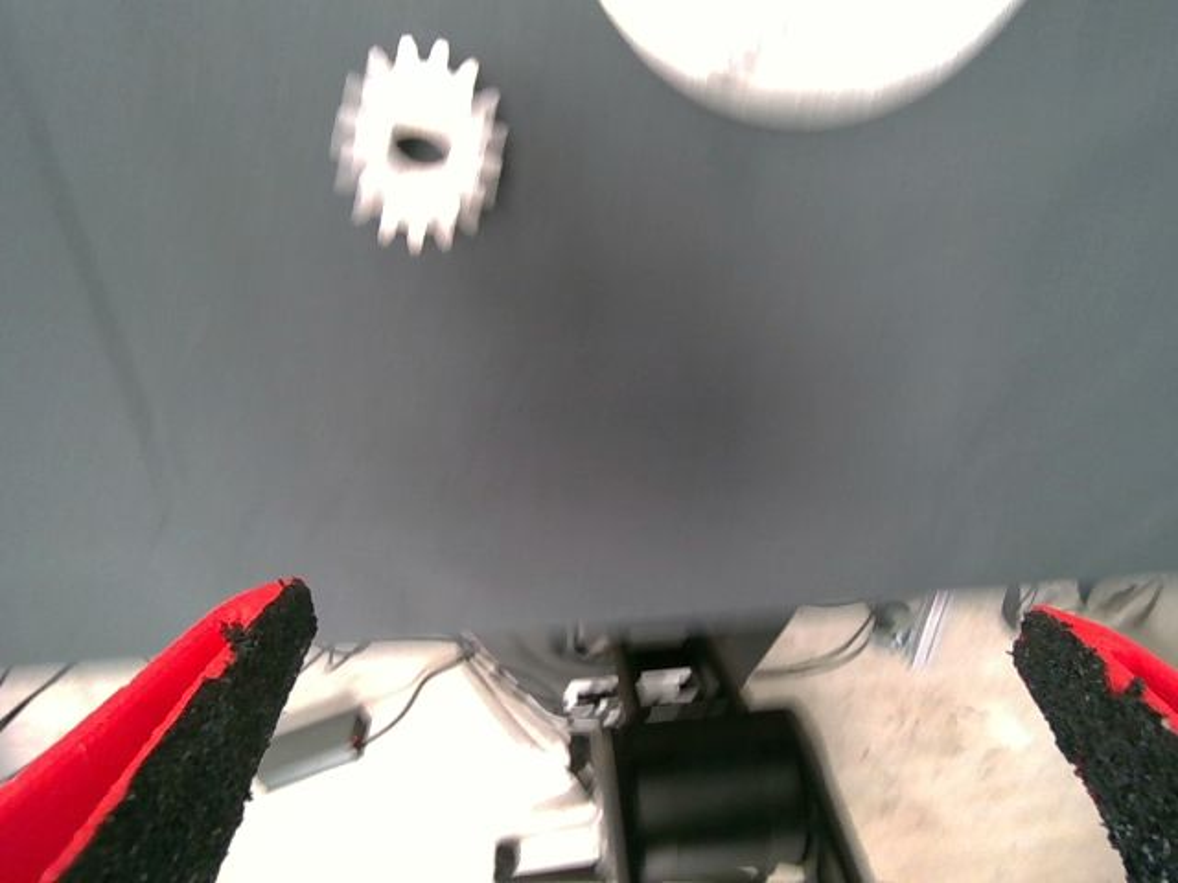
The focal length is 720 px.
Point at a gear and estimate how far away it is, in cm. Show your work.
Pixel: (418, 137)
Edge pixels: (402, 230), (436, 42)
Size in the image = √((436 - 402)² + (230 - 42)²) = 191 px
Real size ≈ 5.1 cm
Distance from the camera = focal length × real size / size in the image = 720 × 5.1 / 191 = 19.2 cm
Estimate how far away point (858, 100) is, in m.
0.198
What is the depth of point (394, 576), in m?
0.260
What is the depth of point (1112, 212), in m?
0.227
